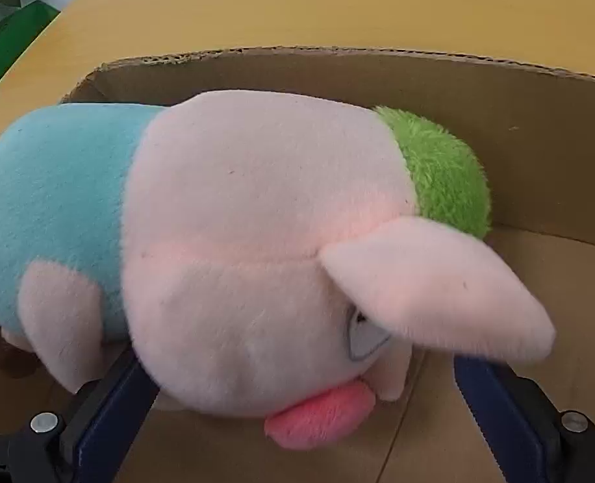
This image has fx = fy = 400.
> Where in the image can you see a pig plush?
241,244
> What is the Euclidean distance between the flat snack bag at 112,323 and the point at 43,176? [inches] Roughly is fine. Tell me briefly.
I don't see any flat snack bag in this image.
